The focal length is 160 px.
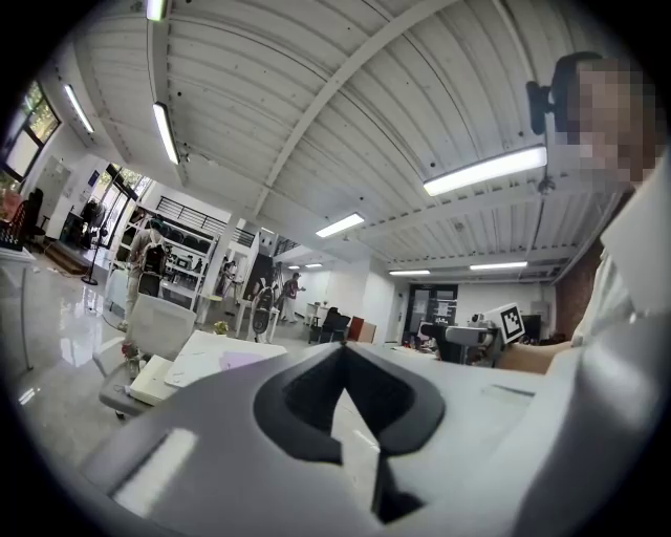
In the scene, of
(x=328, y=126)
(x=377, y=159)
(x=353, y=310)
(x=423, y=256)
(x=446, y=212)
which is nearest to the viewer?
(x=328, y=126)

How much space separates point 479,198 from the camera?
5.102 ft

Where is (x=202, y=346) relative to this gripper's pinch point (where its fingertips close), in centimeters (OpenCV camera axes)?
(-81.6, 43.2, 59.1)

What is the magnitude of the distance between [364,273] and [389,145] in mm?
3531

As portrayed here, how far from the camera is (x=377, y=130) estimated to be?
128.1 cm

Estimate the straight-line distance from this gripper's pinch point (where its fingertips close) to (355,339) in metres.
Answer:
4.29

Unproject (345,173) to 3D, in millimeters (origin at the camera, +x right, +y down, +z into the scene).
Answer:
(95, -1263, 1975)

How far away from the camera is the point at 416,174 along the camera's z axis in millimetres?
1667

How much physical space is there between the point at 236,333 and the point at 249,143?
3.37 meters

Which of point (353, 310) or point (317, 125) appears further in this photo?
point (353, 310)

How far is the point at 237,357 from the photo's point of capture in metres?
0.73

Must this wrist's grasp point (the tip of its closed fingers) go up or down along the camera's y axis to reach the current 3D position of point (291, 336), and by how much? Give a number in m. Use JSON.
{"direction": "down", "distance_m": 2.022}

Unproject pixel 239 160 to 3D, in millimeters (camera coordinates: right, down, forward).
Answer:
(-1581, -1673, 1992)

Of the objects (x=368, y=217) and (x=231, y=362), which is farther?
(x=368, y=217)

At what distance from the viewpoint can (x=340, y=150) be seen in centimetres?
162.9

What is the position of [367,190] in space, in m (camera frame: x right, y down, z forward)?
(0.431, -1.122, 2.191)

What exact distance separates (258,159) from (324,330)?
3.88m

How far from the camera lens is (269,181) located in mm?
2153

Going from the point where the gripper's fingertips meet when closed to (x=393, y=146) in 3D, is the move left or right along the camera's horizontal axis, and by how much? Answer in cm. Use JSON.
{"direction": "right", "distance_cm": 58.8}

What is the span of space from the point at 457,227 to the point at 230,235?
4713 millimetres

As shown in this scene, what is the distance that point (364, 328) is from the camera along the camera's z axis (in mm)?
4044

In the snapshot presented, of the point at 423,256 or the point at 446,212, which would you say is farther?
the point at 423,256

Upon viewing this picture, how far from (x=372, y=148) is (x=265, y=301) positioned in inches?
114.38

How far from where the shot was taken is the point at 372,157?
163.0 cm

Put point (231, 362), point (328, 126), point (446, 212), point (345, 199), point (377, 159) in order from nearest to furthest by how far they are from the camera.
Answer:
point (231, 362) < point (328, 126) < point (377, 159) < point (446, 212) < point (345, 199)

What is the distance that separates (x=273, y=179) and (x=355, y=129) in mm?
1406

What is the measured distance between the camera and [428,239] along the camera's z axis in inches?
117.91
